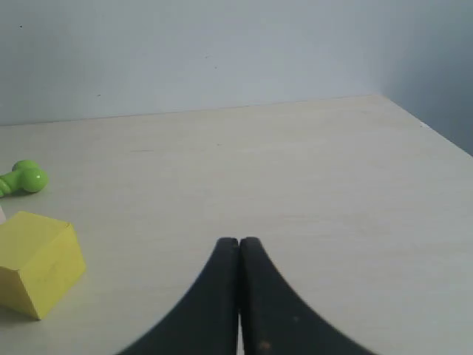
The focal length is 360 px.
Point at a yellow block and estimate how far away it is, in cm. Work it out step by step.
Pixel: (41, 262)
Opposite edges: (42, 216), (42, 317)
Size in pixels = 317 - 216 = 101 px
Actual size: about 8.7 cm
Distance from the camera = focal length * actual size / size in pixels = 360 * 8.7 / 101 = 31.0 cm
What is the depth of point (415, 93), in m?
0.756
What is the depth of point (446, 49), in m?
0.710
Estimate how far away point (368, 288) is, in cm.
33.7
